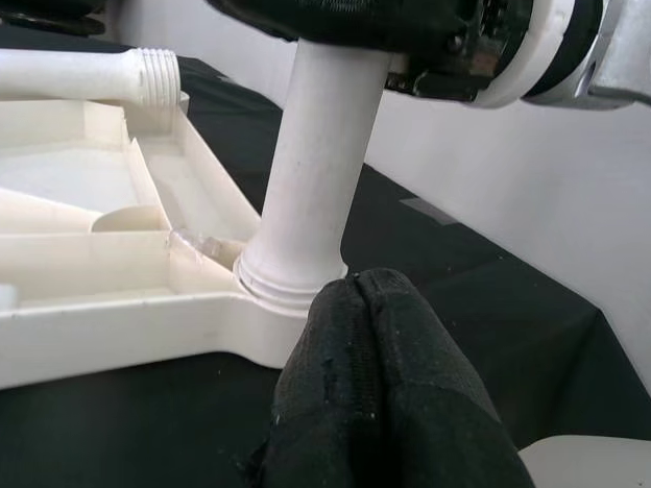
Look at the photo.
[INFO] the surface at (226,417) distance from lens: 18.1cm
[INFO] which nearer the surface at (73,247) vs the surface at (625,266): The surface at (73,247)
[INFO] the surface at (617,66) distance from viewpoint: 15.4cm
[INFO] the surface at (353,167) camera range: 18.1cm
[INFO] the surface at (149,448) z distance from camera: 16.1cm
